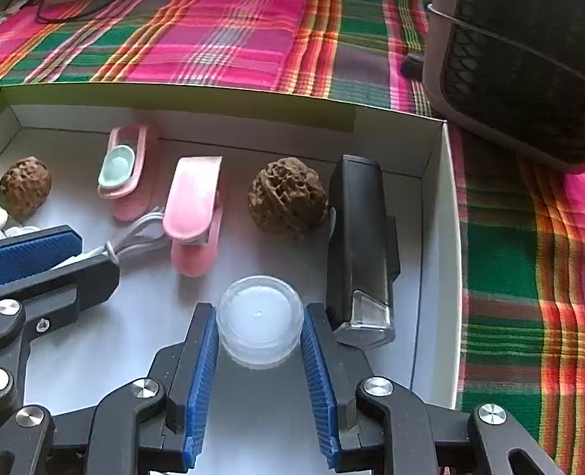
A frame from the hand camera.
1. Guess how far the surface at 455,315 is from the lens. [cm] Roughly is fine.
It's 10cm away.
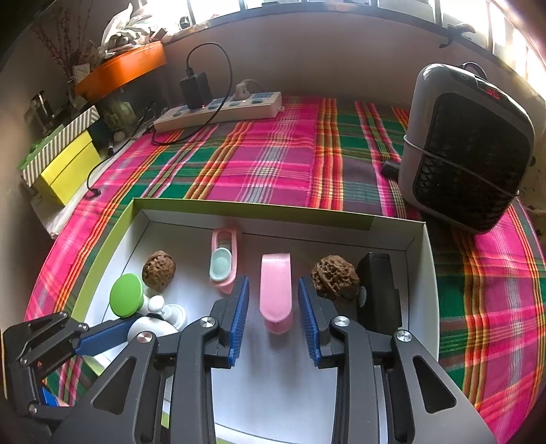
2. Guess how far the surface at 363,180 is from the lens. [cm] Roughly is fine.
It's 19cm away.
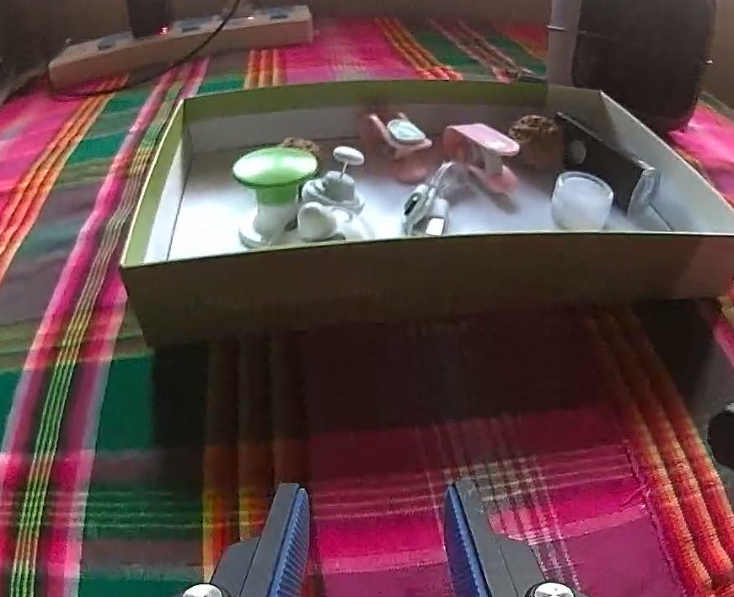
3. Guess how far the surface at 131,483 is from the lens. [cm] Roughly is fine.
It's 13cm away.
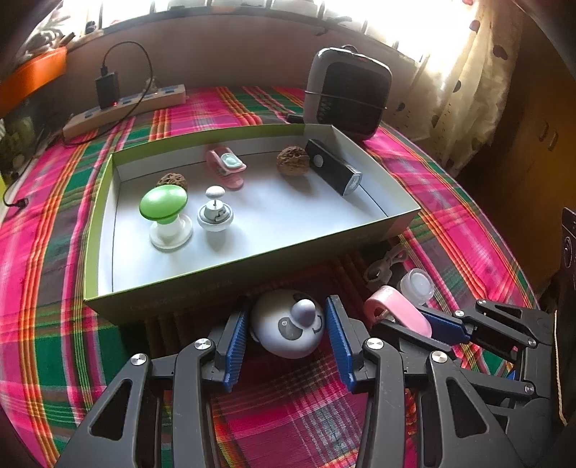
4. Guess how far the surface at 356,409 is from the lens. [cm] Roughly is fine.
It's 10cm away.
